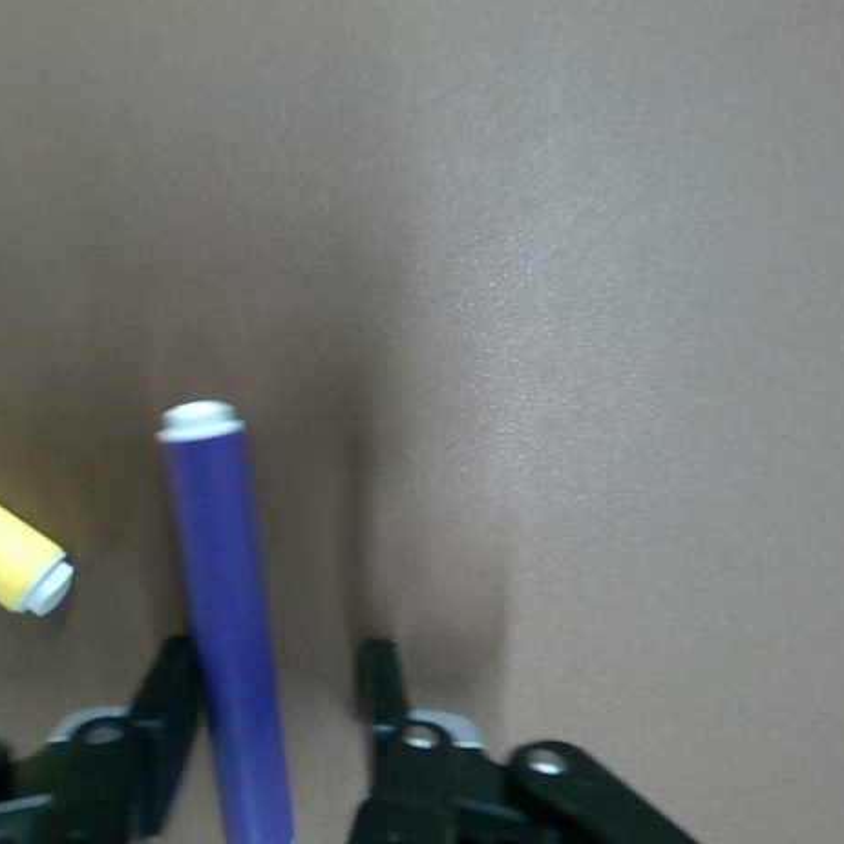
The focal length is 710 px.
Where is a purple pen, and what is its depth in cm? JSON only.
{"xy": [201, 437], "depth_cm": 13.2}
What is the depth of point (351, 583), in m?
0.15
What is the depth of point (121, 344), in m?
0.14
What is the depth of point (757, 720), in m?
0.15
